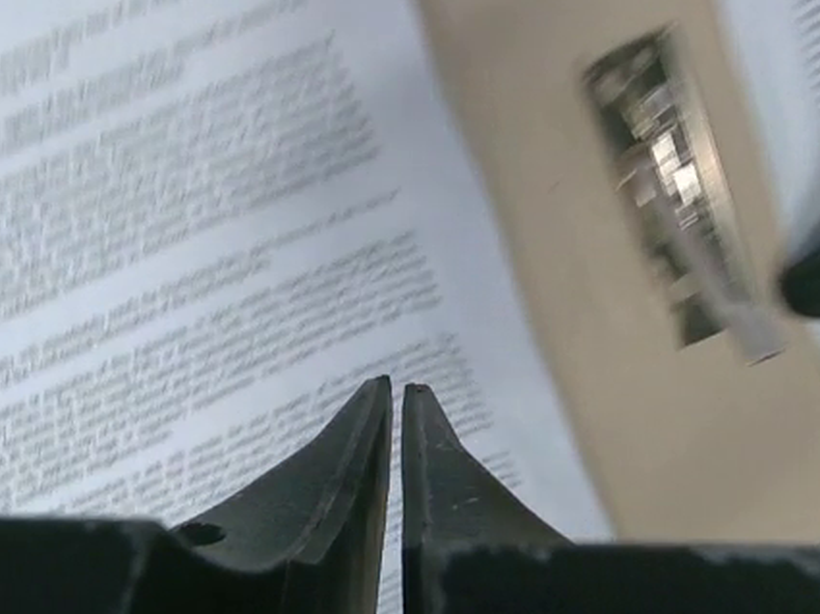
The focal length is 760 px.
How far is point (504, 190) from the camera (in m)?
0.22
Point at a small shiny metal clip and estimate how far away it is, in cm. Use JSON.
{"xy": [641, 91], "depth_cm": 22.2}
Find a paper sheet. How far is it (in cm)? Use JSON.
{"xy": [147, 194], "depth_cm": 20.4}
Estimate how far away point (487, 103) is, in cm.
21.5
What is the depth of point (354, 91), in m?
0.21
